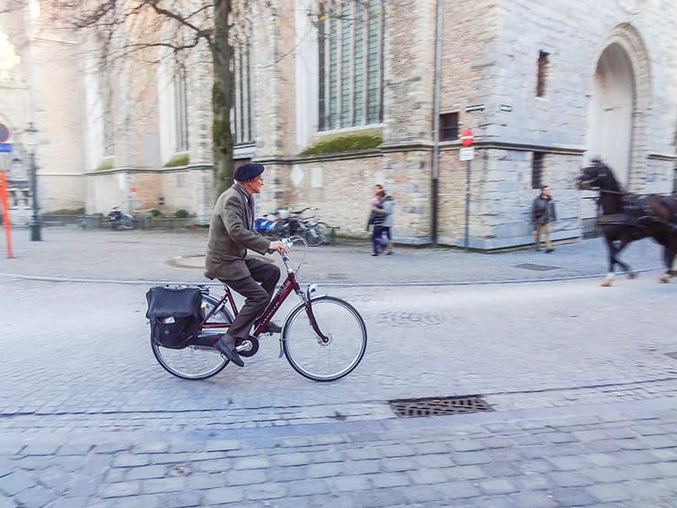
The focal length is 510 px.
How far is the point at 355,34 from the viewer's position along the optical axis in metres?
18.0

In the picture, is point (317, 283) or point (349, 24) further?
point (349, 24)

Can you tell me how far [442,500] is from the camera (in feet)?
9.40

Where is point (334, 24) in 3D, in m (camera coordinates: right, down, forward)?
(-0.14, -8.38, 18.44)

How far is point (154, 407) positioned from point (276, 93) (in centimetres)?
1687

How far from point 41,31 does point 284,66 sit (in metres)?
9.33

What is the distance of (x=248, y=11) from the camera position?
40.1 ft

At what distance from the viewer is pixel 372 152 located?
53.5 feet

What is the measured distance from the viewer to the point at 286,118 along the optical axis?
771 inches

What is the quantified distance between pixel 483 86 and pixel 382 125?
4176 mm

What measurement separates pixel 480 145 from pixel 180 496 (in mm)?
12544

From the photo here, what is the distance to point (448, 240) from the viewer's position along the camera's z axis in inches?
581

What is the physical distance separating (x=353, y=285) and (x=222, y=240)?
5195 mm

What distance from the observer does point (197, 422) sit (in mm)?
3881

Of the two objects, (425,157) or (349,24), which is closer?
(425,157)

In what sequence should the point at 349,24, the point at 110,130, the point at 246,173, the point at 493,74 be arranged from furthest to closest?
the point at 110,130
the point at 349,24
the point at 493,74
the point at 246,173

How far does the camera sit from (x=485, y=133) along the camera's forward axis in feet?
44.8

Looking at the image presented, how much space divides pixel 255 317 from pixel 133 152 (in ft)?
85.3

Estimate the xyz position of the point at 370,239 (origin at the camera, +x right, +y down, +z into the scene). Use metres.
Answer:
(1.06, -0.49, 16.88)

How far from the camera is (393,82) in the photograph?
49.8ft

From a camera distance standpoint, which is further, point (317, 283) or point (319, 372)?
point (317, 283)

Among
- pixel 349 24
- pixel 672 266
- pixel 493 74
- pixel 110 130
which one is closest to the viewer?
pixel 672 266

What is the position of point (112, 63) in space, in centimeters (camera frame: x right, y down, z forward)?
(-533, -451, 1195)
